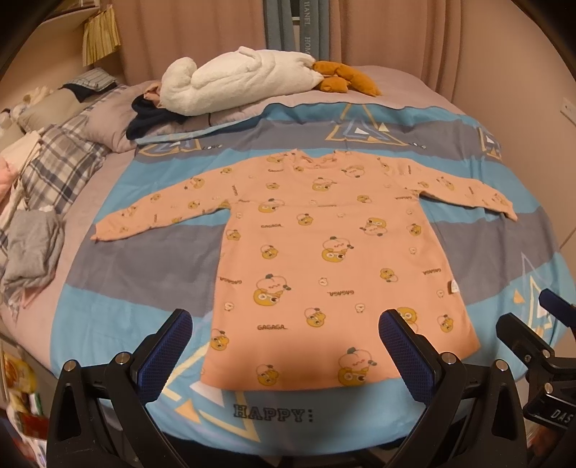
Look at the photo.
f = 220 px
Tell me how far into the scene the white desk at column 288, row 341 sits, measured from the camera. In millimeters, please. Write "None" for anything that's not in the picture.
None
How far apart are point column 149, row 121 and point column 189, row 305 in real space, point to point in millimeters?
About 658 mm
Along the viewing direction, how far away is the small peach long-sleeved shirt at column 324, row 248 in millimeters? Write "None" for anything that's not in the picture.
About 312 mm
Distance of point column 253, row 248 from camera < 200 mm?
No
